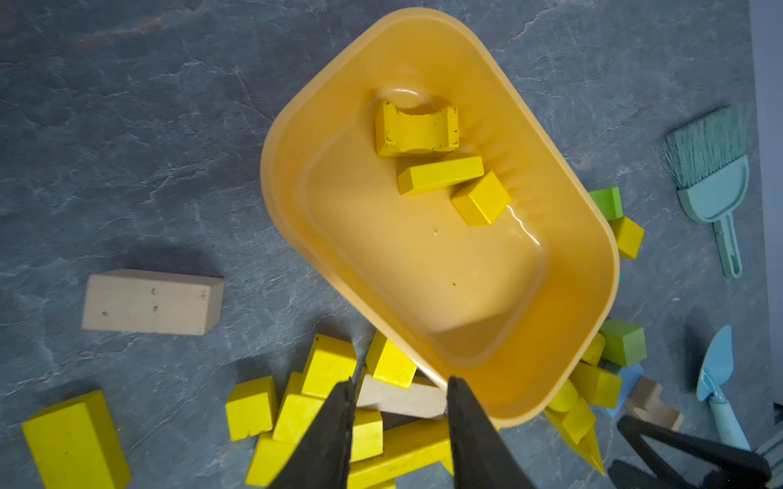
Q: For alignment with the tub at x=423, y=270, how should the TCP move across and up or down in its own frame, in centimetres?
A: Move the gripper 2.4 cm right and 3.7 cm down.
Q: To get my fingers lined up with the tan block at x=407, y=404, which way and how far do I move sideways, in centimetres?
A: Estimate: 1.0 cm right.
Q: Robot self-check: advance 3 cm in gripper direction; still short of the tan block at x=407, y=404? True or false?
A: True
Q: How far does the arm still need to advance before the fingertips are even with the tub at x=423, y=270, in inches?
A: The tub at x=423, y=270: 5.3 in.
